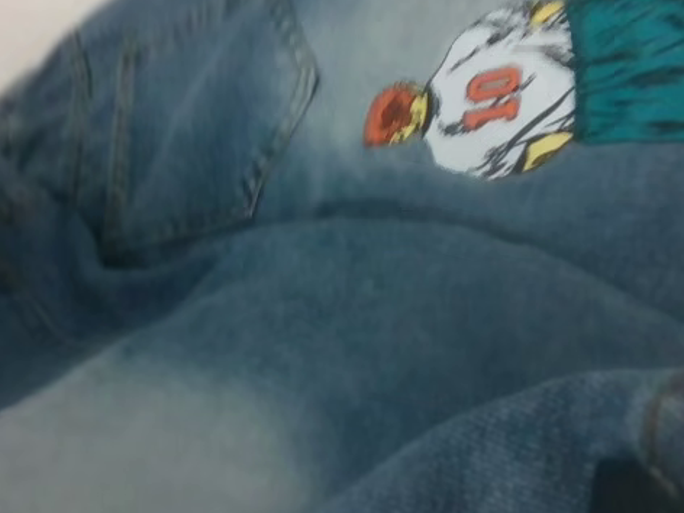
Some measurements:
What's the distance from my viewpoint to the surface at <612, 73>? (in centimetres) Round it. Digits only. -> 29
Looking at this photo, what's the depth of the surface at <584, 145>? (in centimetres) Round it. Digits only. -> 28
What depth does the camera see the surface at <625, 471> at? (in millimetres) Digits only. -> 120
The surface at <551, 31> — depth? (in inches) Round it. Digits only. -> 12
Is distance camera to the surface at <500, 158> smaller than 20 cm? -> nope
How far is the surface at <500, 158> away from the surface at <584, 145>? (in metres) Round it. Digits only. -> 0.03
